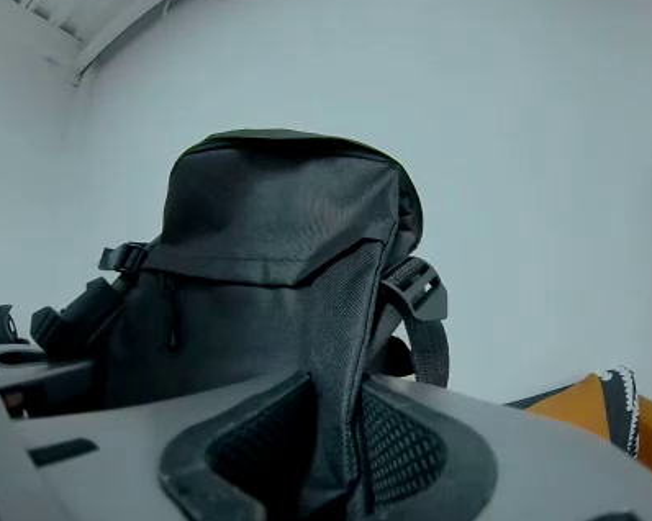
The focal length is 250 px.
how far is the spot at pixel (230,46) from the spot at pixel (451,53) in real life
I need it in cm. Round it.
approximately 84 cm
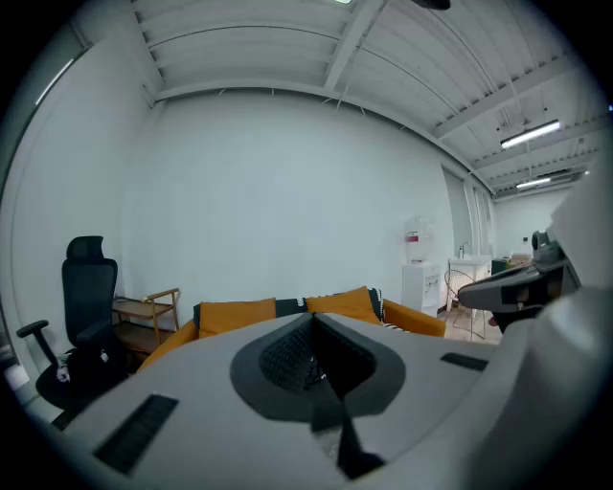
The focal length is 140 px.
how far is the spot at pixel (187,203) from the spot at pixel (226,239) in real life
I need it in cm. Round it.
approximately 45 cm
